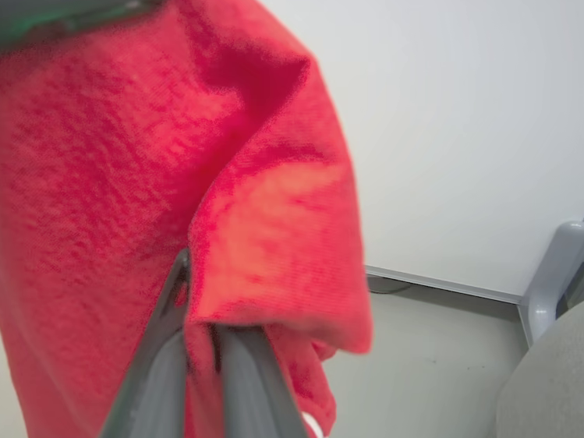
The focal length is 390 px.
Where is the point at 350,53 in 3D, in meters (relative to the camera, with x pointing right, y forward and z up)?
(0.082, 0.597, 0.243)

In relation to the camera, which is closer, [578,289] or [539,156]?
[539,156]

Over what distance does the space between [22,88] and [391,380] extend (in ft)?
2.344

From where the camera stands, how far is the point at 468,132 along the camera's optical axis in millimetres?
621

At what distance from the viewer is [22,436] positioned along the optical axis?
51.1cm

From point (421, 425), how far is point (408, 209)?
1.139ft

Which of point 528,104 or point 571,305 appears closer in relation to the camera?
point 528,104

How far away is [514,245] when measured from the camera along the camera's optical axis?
70.0 centimetres

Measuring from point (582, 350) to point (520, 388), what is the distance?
4.39 inches

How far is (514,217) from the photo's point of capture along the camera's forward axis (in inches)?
26.61

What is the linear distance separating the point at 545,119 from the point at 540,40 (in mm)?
104

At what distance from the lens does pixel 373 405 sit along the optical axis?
63.4 centimetres

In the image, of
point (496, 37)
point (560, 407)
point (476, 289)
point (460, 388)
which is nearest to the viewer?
point (560, 407)

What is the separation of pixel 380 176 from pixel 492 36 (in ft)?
0.787

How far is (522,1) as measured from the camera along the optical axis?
52.4cm

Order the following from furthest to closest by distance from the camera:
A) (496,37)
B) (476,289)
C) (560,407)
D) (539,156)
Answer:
1. (476,289)
2. (539,156)
3. (496,37)
4. (560,407)

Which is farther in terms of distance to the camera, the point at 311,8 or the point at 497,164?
the point at 497,164

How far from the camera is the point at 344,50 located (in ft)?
1.958

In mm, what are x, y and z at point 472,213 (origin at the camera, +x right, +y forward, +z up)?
(286, 687, 8)

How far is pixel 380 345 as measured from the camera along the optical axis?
735mm

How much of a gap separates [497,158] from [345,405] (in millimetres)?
443

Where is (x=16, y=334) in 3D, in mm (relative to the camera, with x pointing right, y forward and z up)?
(-81, 97, -35)

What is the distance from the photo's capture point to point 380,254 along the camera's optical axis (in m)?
0.778
